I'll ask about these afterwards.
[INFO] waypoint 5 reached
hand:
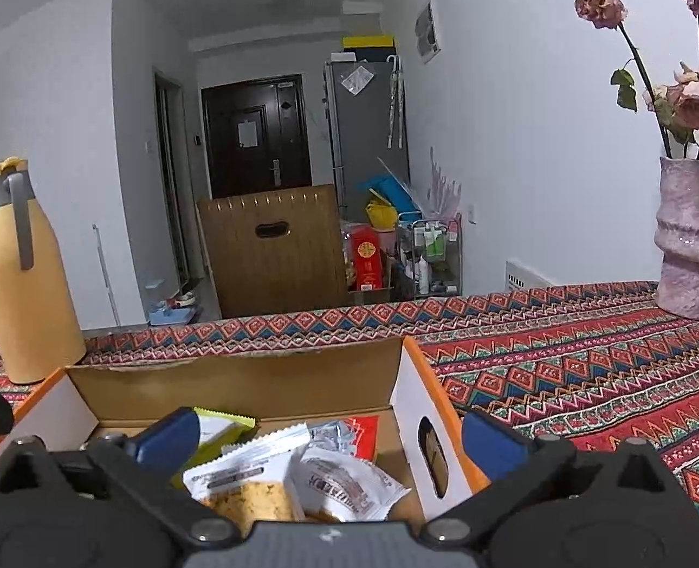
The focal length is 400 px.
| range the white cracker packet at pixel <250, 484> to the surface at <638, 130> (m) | 0.95 |
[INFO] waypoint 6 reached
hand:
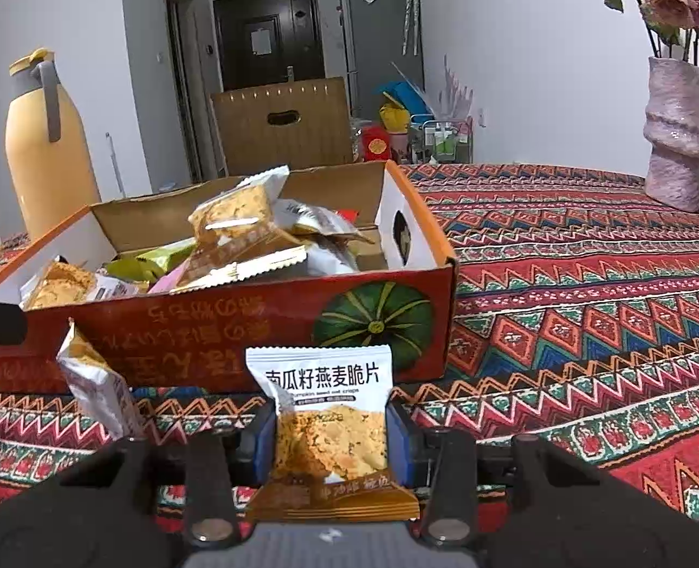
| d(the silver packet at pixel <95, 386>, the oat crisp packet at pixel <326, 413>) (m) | 0.10 |
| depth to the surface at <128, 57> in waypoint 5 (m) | 2.32 |
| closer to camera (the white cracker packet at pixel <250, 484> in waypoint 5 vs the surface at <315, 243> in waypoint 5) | white cracker packet at pixel <250, 484> in waypoint 5 |
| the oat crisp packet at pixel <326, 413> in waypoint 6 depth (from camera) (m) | 0.14 |
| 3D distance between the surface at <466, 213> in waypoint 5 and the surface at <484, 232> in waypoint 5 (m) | 0.22 |
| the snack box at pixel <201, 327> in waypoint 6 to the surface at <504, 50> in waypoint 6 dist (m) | 1.64 |
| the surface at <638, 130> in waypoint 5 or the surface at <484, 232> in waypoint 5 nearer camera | surface at <638, 130> in waypoint 5 |
